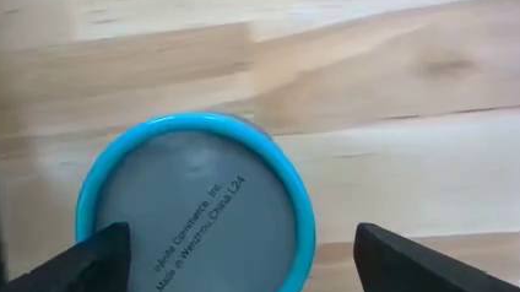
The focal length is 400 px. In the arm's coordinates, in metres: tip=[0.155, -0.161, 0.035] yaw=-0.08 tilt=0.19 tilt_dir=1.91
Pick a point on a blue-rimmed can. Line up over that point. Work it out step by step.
Blue-rimmed can: pixel (195, 178)
Going straight down, the gripper lands at: (244, 233)
Gap right in the image: about -0.014 m
Gap up in the image: about 0.016 m
Image right, in the arm's axes = (cos(yaw), sin(yaw)) = (cos(-0.08), sin(-0.08)) = (0.997, -0.080)
Image up, in the arm's axes = (-sin(yaw), cos(yaw)) = (0.080, 0.997)
Move = gap right * image right + gap up * image up = -0.014 * (0.997, -0.080) + 0.016 * (0.080, 0.997) = (-0.013, 0.017) m
New position = tip + move = (0.155, -0.161) + (-0.013, 0.017) = (0.142, -0.144) m
Length of the move = sqrt((-0.013)^2 + 0.017^2) = 0.021 m
Lined up before moving (within 0.02 m)? 0.021 >= 0.02, so no
